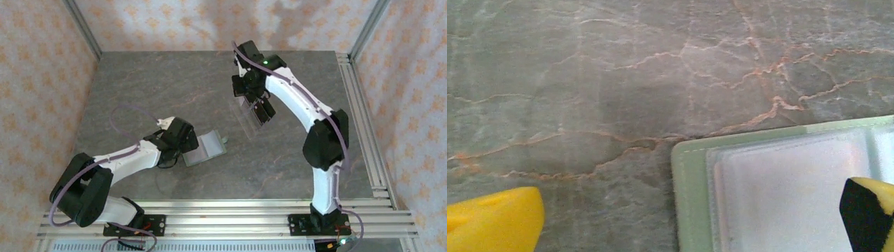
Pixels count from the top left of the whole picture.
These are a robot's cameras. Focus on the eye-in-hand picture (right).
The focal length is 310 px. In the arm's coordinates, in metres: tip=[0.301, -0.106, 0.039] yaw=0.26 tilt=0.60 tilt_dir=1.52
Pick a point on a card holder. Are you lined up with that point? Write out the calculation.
Card holder: at (791, 197)
Spot straight below the gripper: (677, 176)
Gap right in the picture ≈ 0.048 m
Gap up in the picture ≈ -0.010 m
Picture right, in the arm's axes = (cos(yaw), sin(yaw)) = (cos(0.26), sin(0.26)) = (0.966, 0.257)
Picture up, in the arm's axes = (-sin(yaw), cos(yaw)) = (-0.257, 0.966)
Move = gap right · picture right + gap up · picture up = 0.048 · (0.966, 0.257) + (-0.010) · (-0.257, 0.966) = (0.049, 0.003) m
Target = tip + move = (0.301, -0.106) + (0.049, 0.003) = (0.350, -0.103) m
Length of the move = √(0.049² + 0.003²) = 0.049 m
Lined up (within 0.02 m)? 0.049 ≥ 0.02, so no
